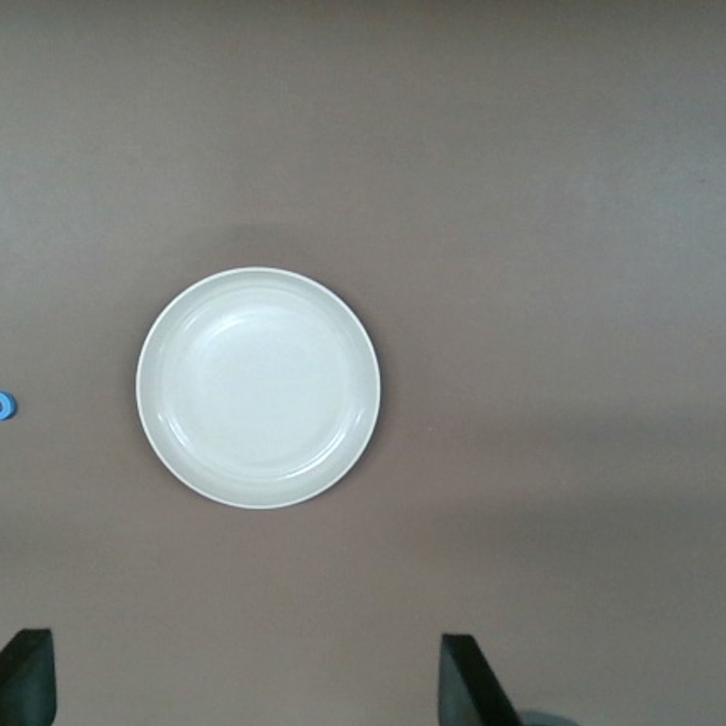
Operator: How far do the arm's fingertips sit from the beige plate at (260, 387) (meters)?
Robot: 0.397 m
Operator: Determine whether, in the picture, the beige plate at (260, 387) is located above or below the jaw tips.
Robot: above
